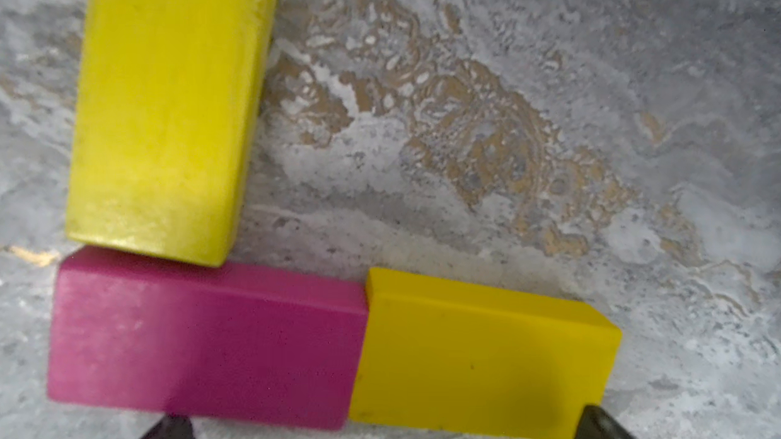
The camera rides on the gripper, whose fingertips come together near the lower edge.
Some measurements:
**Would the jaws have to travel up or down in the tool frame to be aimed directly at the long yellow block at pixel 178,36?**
up

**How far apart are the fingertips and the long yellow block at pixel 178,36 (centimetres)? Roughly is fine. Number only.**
9

